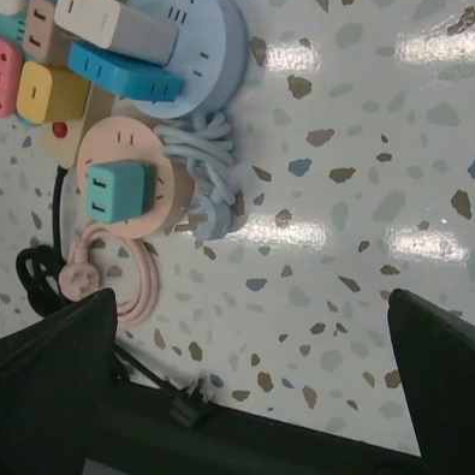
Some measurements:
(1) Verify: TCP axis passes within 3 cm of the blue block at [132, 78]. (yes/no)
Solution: no
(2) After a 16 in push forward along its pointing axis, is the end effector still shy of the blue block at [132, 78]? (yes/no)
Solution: no
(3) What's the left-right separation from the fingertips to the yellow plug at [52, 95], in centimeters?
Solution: 14.7 cm to the left
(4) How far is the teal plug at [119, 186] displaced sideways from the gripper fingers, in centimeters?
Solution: 9.5 cm to the left
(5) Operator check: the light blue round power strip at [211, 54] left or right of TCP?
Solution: left
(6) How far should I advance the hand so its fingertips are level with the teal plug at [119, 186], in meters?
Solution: 0.160 m
